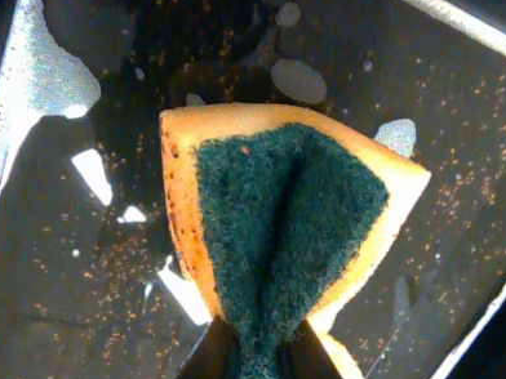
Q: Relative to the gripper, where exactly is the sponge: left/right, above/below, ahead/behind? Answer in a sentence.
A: It's 0.8 cm right, 3.2 cm up and 0.3 cm forward.
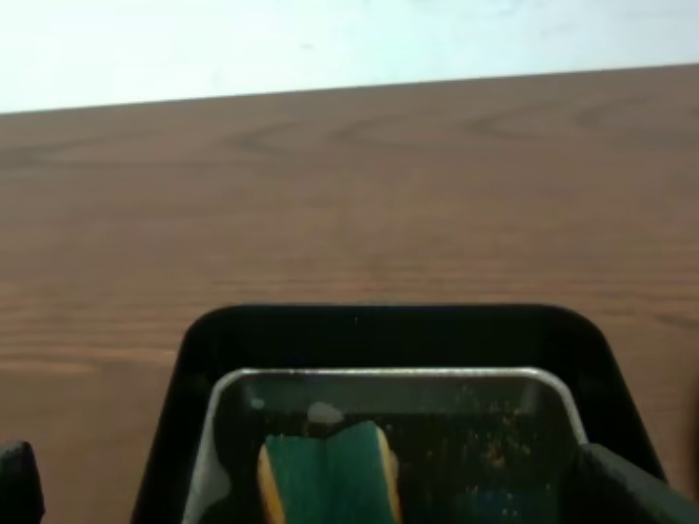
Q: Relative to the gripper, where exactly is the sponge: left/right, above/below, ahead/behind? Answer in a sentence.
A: It's 1.1 cm right, 10.6 cm down and 10.3 cm forward.
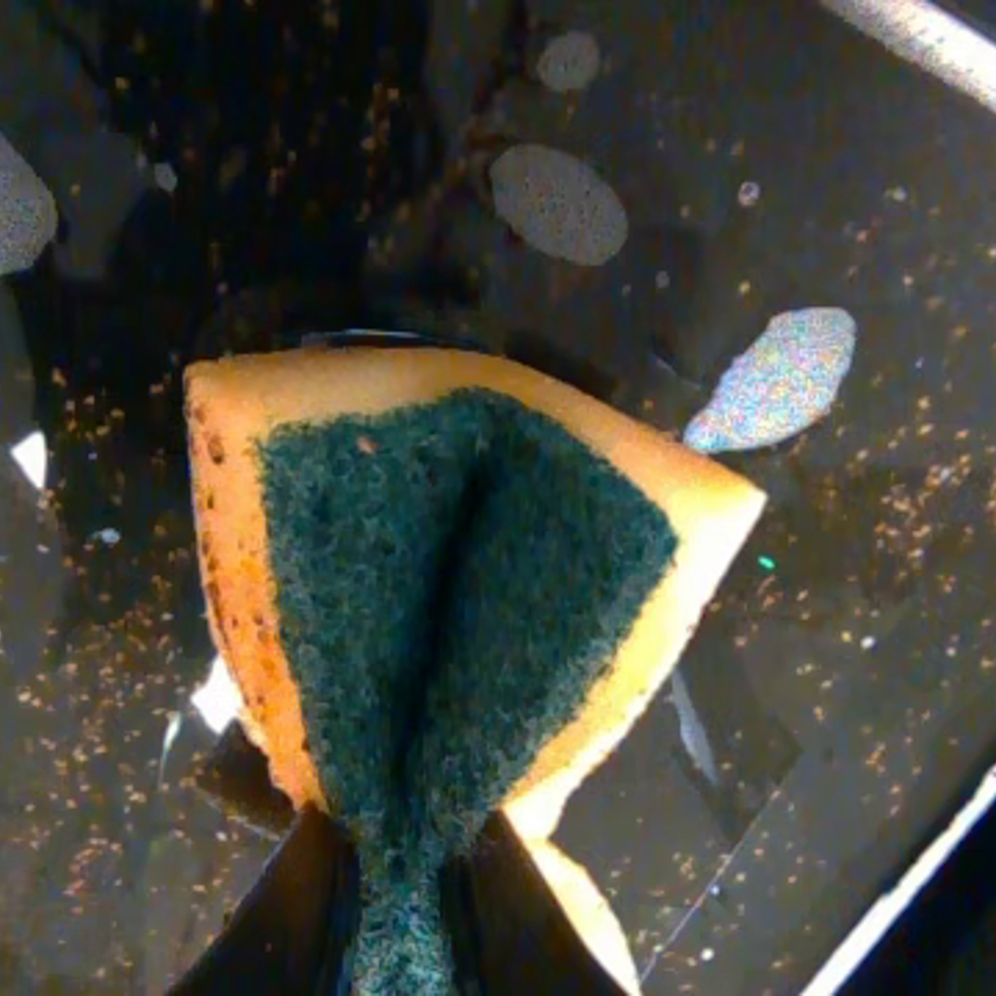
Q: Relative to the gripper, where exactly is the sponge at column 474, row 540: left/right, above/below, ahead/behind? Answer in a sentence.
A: It's 0.8 cm right, 3.2 cm up and 0.3 cm forward.
